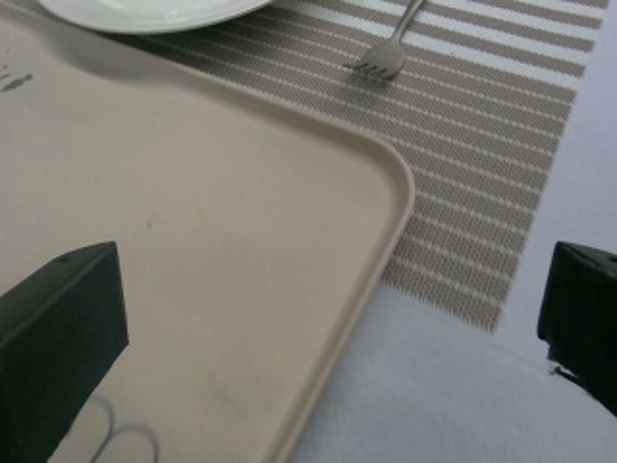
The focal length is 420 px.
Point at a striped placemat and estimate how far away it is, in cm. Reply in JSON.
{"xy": [471, 110], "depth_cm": 22.8}
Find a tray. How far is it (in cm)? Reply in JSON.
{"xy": [66, 145], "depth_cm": 23.2}
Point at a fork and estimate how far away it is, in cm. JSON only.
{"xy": [378, 62], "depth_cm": 24.9}
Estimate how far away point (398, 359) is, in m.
0.17
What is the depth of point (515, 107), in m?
0.23
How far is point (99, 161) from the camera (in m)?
0.22
